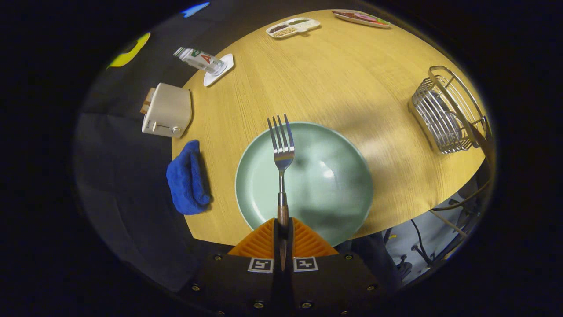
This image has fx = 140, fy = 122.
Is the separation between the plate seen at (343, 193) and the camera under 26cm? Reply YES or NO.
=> YES
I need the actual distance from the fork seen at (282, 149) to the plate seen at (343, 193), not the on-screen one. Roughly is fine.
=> around 10cm
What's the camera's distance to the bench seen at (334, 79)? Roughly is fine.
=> around 19cm
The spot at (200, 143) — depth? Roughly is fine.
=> around 35cm
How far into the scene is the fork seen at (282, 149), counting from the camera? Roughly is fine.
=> around 15cm
